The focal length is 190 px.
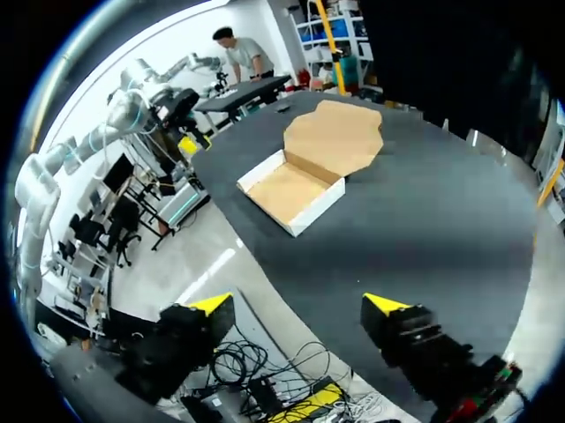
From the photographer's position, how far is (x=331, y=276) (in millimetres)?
288

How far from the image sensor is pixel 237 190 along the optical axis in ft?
1.54

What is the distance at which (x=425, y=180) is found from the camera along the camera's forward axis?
1.088 feet

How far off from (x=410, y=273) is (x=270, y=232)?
10.62 inches

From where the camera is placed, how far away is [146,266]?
5.125ft

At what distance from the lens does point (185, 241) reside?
5.081ft

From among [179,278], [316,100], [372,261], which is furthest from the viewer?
[179,278]

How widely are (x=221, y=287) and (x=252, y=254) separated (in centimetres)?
101.3

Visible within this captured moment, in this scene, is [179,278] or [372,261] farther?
[179,278]

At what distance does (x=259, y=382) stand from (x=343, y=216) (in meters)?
0.94

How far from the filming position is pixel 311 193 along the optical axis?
1.273ft

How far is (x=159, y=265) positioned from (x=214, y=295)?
35.13 inches

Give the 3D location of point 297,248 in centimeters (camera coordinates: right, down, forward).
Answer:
(0.3, 4.0, 33.3)

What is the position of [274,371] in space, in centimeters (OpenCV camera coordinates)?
(-10.9, 74.8, 72.7)

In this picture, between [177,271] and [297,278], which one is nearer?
[297,278]

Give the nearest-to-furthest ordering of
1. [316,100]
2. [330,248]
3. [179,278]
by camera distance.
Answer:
[330,248], [316,100], [179,278]

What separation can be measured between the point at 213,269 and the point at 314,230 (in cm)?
119.9

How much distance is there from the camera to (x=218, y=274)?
125.0 cm

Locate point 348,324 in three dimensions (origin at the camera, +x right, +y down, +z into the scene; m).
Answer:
(0.079, 0.148, 0.240)

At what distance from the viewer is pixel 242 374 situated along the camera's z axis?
720 millimetres

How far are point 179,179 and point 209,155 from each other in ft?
4.09

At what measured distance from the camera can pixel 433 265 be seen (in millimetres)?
242

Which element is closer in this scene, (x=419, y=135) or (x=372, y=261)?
(x=372, y=261)
